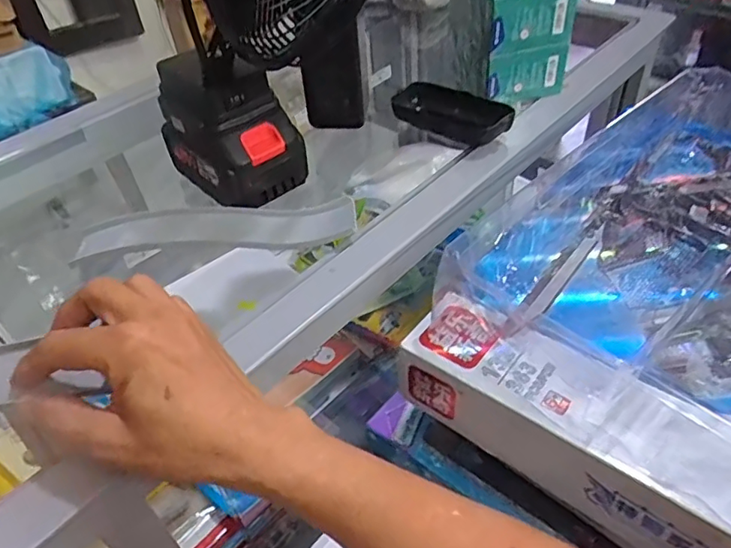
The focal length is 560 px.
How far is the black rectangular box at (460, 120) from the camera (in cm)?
51.7
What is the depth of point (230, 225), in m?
0.42
